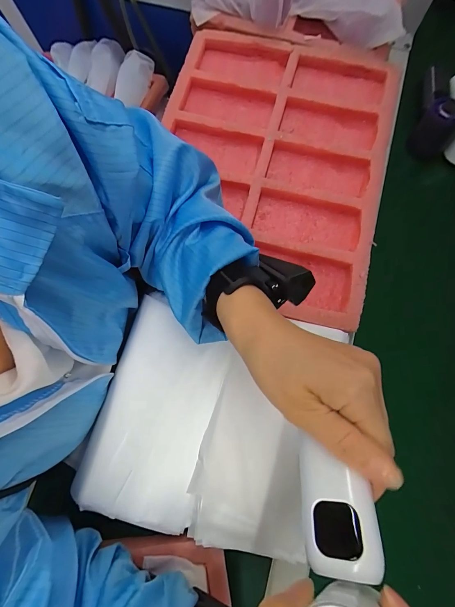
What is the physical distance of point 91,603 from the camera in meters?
0.23

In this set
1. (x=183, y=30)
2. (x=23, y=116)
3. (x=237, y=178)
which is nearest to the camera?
(x=23, y=116)

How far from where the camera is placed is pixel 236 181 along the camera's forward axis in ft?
1.28

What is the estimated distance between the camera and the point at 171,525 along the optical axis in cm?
29.6

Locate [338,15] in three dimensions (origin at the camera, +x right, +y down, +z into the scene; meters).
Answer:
(0.157, -0.406, 0.391)

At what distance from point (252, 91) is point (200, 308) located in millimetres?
362

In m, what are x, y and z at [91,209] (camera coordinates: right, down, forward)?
(-0.096, -0.066, 0.195)

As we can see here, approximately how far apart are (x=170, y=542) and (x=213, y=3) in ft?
2.35

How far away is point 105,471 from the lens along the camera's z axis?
11.94 inches

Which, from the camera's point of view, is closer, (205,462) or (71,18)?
(205,462)

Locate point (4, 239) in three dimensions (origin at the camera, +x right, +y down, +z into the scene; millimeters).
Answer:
(-124, -35, 154)

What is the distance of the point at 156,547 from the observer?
297 mm

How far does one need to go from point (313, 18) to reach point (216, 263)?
42.8cm

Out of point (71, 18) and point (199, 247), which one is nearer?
point (199, 247)

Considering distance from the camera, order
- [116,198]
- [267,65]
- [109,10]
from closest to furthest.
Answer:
1. [116,198]
2. [267,65]
3. [109,10]

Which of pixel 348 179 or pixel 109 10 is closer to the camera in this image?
pixel 348 179

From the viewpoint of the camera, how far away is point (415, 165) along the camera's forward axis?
42.8 centimetres

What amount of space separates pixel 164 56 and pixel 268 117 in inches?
18.66

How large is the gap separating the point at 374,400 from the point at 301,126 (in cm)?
41.5

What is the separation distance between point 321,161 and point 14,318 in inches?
16.24

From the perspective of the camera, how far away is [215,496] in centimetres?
28.6

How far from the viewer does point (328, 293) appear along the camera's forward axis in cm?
36.1

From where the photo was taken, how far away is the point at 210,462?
285 mm
